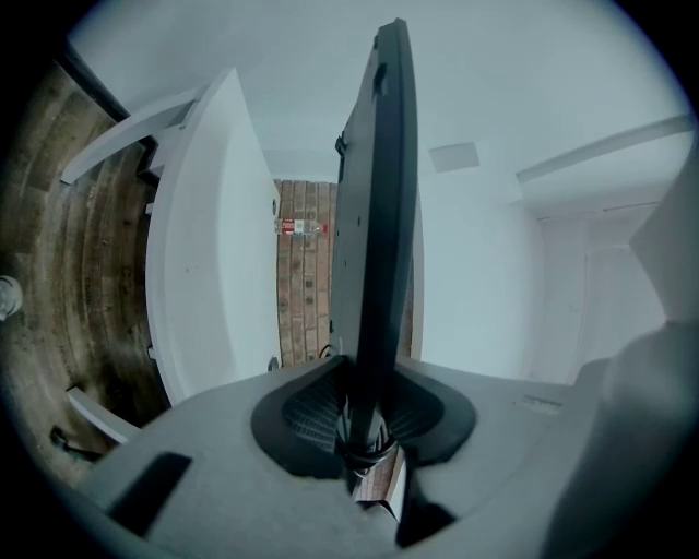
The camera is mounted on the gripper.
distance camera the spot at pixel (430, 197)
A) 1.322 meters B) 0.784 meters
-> B
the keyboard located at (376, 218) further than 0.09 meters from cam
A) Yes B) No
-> B
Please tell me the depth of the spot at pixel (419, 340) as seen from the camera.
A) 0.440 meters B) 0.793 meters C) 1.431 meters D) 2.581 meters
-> B
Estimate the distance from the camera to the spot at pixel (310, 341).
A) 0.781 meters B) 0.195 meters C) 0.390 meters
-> A
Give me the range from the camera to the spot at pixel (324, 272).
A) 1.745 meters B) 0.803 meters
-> B
